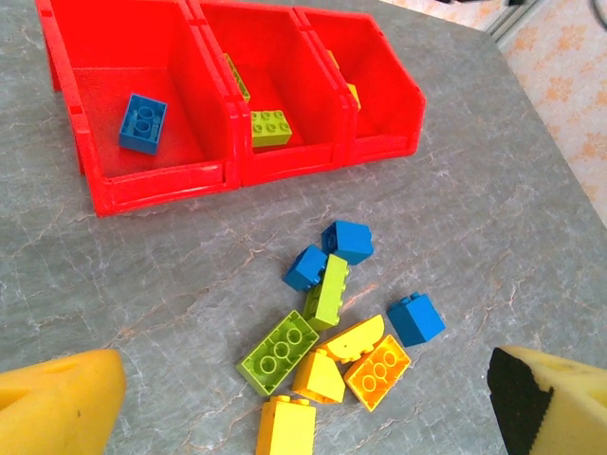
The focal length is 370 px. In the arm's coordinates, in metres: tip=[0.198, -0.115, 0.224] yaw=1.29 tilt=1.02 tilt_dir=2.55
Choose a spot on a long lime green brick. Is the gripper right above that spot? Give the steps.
Long lime green brick: at (275, 357)
Going straight down, the gripper lands at: (174, 406)
Error right in the image ≈ 0.069 m
Error up in the image ≈ 0.035 m
Image right, in the arm's axes = (cos(yaw), sin(yaw)) = (cos(1.29), sin(1.29)) = (0.277, 0.961)
Image up, in the arm's axes = (-sin(yaw), cos(yaw)) = (-0.961, 0.277)
Move = error right × image right + error up × image up = 0.069 × (0.277, 0.961) + 0.035 × (-0.961, 0.277) = (-0.015, 0.076) m
Target = tip + move = (0.198, -0.115) + (-0.015, 0.076) = (0.183, -0.039) m
Length of the move = √((-0.015)² + 0.076²) = 0.077 m
Lined up (within 0.02 m)? 0.077 ≥ 0.02, so no
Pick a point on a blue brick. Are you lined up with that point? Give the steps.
Blue brick: at (346, 239)
Going straight down, the gripper lands at: (174, 406)
Error right in the image ≈ 0.133 m
Error up in the image ≈ 0.148 m
Image right, in the arm's axes = (cos(yaw), sin(yaw)) = (cos(1.29), sin(1.29)) = (0.277, 0.961)
Image up, in the arm's axes = (-sin(yaw), cos(yaw)) = (-0.961, 0.277)
Move = error right × image right + error up × image up = 0.133 × (0.277, 0.961) + 0.148 × (-0.961, 0.277) = (-0.105, 0.169) m
Target = tip + move = (0.198, -0.115) + (-0.105, 0.169) = (0.093, 0.054) m
Length of the move = √((-0.105)² + 0.169²) = 0.199 m
Lined up (within 0.02 m)? 0.199 ≥ 0.02, so no
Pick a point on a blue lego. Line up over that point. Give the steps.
Blue lego: at (144, 116)
Going straight down, the gripper lands at: (174, 406)
Error right in the image ≈ -0.067 m
Error up in the image ≈ 0.243 m
Image right, in the arm's axes = (cos(yaw), sin(yaw)) = (cos(1.29), sin(1.29)) = (0.277, 0.961)
Image up, in the arm's axes = (-sin(yaw), cos(yaw)) = (-0.961, 0.277)
Move = error right × image right + error up × image up = -0.067 × (0.277, 0.961) + 0.243 × (-0.961, 0.277) = (-0.252, 0.003) m
Target = tip + move = (0.198, -0.115) + (-0.252, 0.003) = (-0.054, -0.112) m
Length of the move = √((-0.252)² + 0.003²) = 0.252 m
Lined up before moving (within 0.02 m)? 0.252 ≥ 0.02, so no
